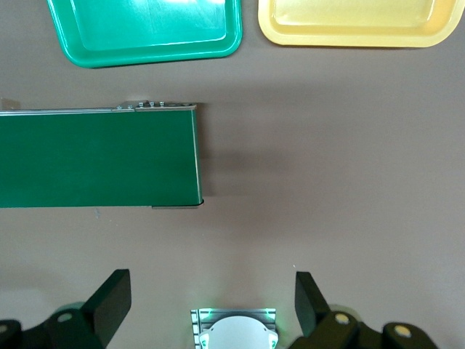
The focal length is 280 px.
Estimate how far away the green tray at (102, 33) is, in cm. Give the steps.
Physical size ≈ 25.1 cm
Opposite edges: (57, 33), (241, 33)
Apparent size = 241 - 57 = 184 px
Depth = focal length * physical size / apparent size = 280 * 25.1 / 184 = 38.2 cm
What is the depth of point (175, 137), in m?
0.397
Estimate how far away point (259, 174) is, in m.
0.494
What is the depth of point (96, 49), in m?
0.409
